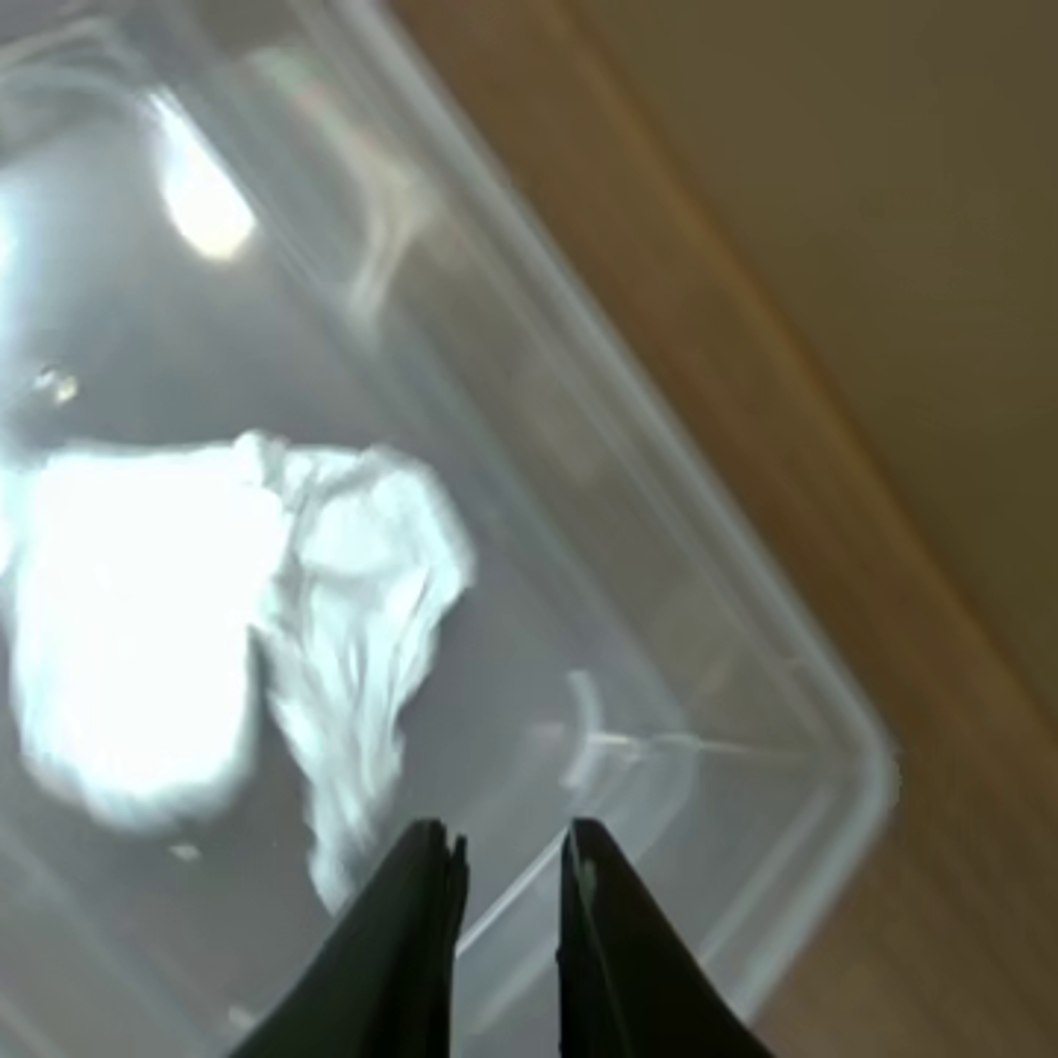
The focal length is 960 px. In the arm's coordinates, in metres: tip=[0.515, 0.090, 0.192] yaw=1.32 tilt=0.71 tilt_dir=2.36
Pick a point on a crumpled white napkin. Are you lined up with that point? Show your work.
Crumpled white napkin: pixel (248, 636)
Going straight down, the gripper lands at: (236, 731)
Offset right in the picture: about 0.002 m
Offset up in the picture: about 0.027 m
Picture right, in the arm's axes = (cos(yaw), sin(yaw)) = (cos(1.32), sin(1.32)) = (0.248, 0.969)
Picture up, in the arm's axes = (-sin(yaw), cos(yaw)) = (-0.969, 0.248)
Move = offset right * picture right + offset up * picture up = 0.002 * (0.248, 0.969) + 0.027 * (-0.969, 0.248) = (-0.026, 0.009) m
Goal = tip + move = (0.515, 0.090) + (-0.026, 0.009) = (0.489, 0.099) m
Length of the move = sqrt((-0.026)^2 + 0.009^2) = 0.028 m
Lined up (within 0.02 m)? 0.028 >= 0.02, so no
